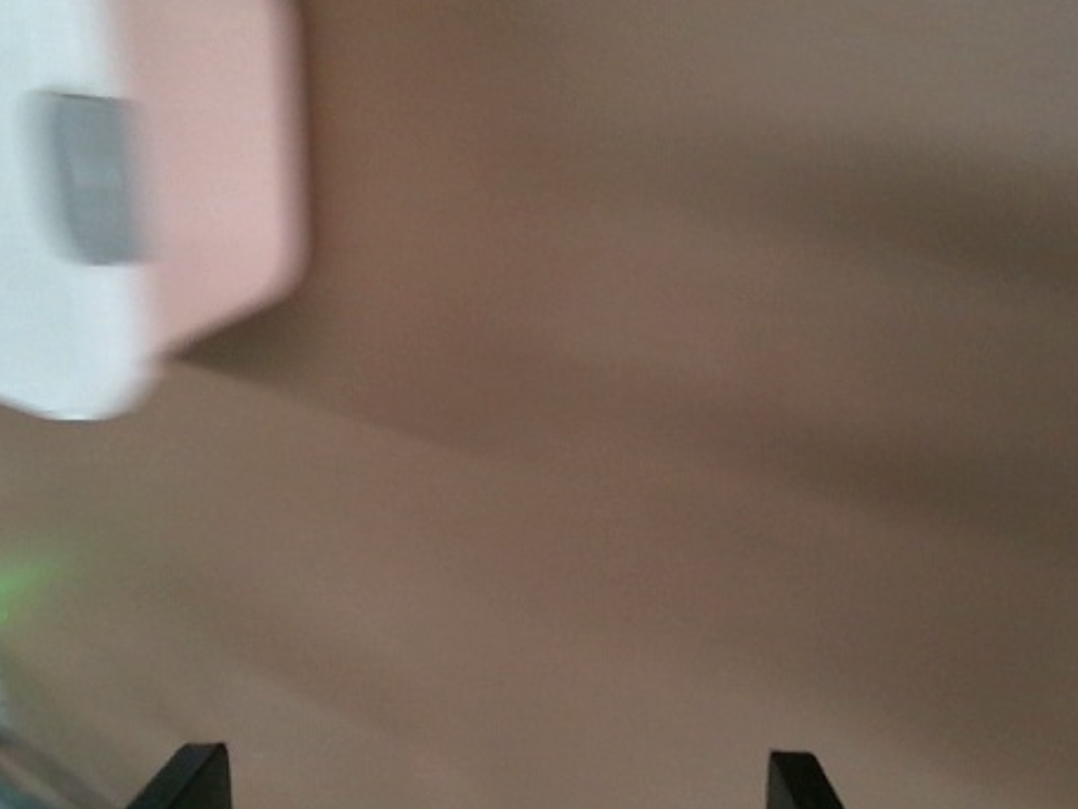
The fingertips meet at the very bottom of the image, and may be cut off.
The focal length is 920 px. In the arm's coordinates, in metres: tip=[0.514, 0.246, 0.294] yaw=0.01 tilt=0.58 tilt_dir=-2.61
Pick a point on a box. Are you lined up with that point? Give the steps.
Box: at (17, 154)
Where the gripper would land: (864, 347)
Offset right in the picture ≈ -0.300 m
Offset up in the picture ≈ 0.088 m
Picture right, in the arm's axes = (cos(yaw), sin(yaw)) = (cos(0.01), sin(0.01)) = (1.000, 0.010)
Picture up, in the arm's axes = (-sin(yaw), cos(yaw)) = (-0.010, 1.000)
Move = offset right · picture right + offset up · picture up = -0.300 · (1.000, 0.010) + 0.088 · (-0.010, 1.000) = (-0.301, 0.085) m
New position = tip + move = (0.514, 0.246) + (-0.301, 0.085) = (0.213, 0.331) m
Distance to move = √((-0.301)² + 0.085²) = 0.313 m
Lined up (within 0.02 m)? 0.313 ≥ 0.02, so no
